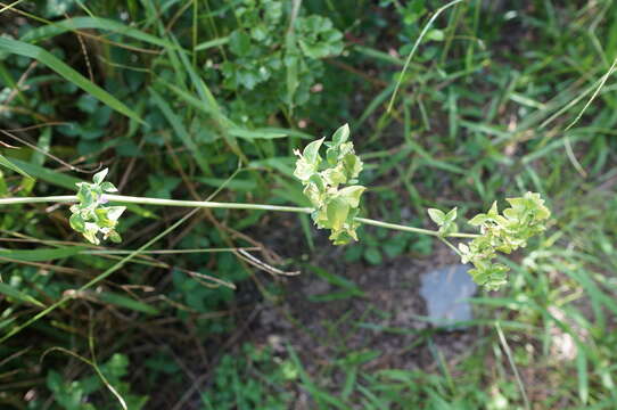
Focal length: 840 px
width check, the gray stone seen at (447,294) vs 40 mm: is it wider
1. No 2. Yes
2

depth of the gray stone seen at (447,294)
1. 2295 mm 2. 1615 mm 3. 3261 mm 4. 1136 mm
4

